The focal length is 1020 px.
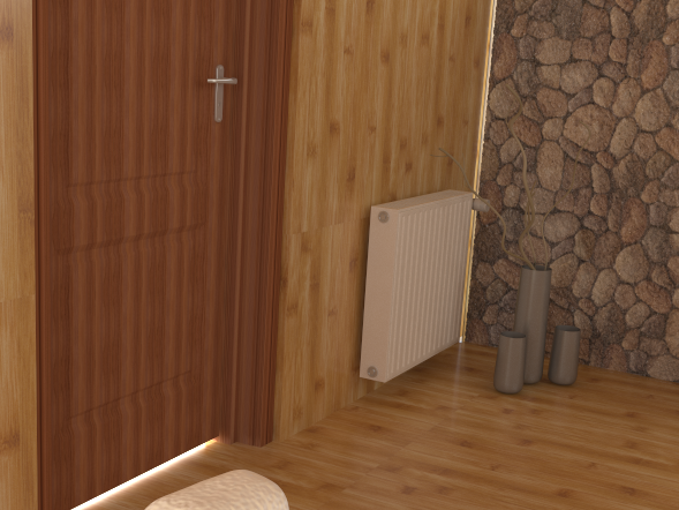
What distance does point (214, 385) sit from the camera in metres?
3.08

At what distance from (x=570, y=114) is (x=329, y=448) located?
177 centimetres

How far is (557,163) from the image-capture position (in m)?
4.14

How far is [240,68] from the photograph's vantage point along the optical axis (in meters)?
2.92

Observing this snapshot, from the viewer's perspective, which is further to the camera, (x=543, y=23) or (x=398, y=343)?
(x=543, y=23)

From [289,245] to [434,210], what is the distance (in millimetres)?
785

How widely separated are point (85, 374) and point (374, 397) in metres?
1.35

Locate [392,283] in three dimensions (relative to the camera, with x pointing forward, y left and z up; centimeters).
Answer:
(344, -18, -10)

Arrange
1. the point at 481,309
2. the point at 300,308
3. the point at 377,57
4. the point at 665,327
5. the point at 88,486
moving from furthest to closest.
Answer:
the point at 481,309
the point at 665,327
the point at 377,57
the point at 300,308
the point at 88,486

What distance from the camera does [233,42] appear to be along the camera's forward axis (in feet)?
9.56

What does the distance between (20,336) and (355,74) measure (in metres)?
1.53

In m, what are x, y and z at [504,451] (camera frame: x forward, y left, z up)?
(3.21, -0.52, -0.62)

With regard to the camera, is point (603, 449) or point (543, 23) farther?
point (543, 23)

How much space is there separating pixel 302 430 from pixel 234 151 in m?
0.94

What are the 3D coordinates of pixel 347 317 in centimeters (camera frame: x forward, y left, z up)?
(346, -3, -21)

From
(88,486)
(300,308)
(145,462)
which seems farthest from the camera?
(300,308)

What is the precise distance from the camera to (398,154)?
11.9 feet

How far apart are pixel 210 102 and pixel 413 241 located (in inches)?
38.9

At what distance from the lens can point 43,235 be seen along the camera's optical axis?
7.16 ft

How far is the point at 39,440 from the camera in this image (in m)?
2.25

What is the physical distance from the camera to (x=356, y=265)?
3460 millimetres

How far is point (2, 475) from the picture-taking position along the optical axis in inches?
84.0

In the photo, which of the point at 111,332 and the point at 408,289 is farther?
the point at 408,289
